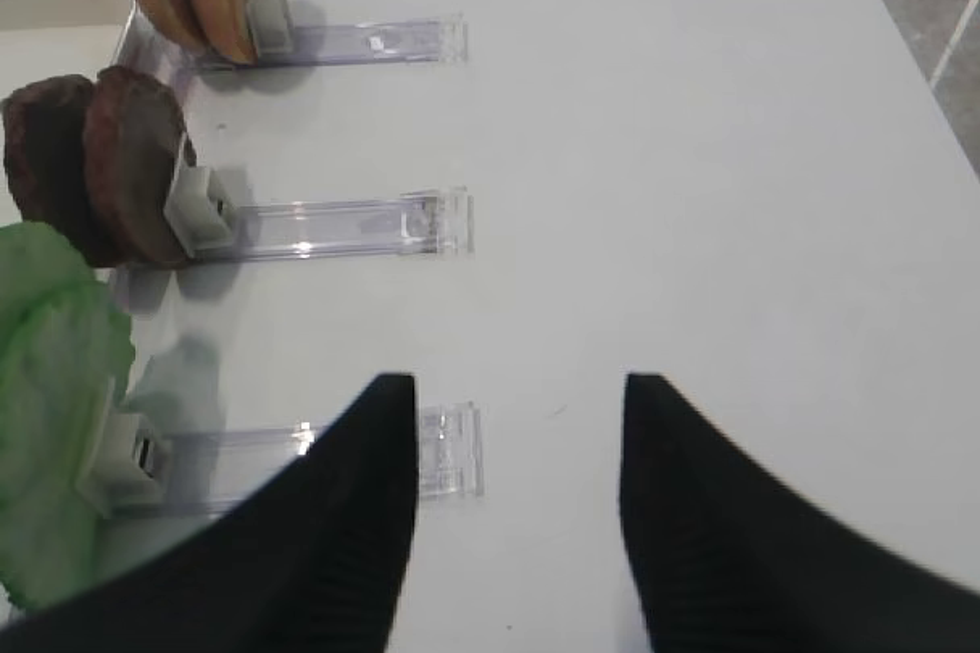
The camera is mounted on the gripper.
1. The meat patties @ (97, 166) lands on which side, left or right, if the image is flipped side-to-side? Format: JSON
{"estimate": "right"}
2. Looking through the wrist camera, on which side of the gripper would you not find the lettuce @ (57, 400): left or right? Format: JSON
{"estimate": "right"}
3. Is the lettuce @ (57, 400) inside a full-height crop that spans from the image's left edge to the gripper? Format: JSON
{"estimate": "yes"}
